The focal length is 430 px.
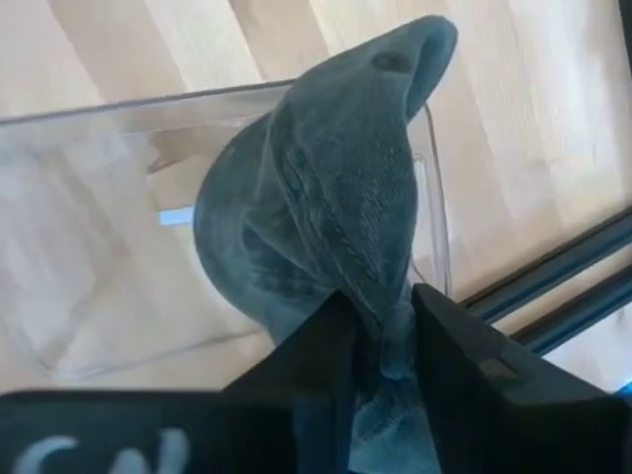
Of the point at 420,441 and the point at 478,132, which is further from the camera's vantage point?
the point at 478,132

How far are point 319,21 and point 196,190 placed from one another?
13.5 cm

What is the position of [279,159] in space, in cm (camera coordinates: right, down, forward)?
(-0.8, -1.8, 10.1)

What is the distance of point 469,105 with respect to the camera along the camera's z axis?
0.31 metres

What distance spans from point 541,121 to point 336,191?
11.87 inches

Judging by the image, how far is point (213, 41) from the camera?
0.27 m

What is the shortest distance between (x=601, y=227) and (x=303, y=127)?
35.8 cm

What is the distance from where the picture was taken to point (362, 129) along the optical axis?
0.301 ft

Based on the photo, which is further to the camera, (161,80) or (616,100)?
(616,100)

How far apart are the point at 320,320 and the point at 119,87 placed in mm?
238

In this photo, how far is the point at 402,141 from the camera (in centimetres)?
9.0

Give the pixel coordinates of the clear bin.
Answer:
[36, 225]

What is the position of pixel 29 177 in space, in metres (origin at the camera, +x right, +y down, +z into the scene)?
(-0.166, -0.035, 0.260)

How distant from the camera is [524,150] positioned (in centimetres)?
32.5

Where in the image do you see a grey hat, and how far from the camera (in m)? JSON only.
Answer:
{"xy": [323, 210], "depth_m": 0.093}

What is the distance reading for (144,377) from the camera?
11.63 inches

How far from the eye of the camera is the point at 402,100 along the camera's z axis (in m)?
0.09

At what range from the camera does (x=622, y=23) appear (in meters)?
0.32

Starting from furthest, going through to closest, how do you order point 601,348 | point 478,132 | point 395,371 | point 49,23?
point 601,348 > point 478,132 > point 49,23 > point 395,371
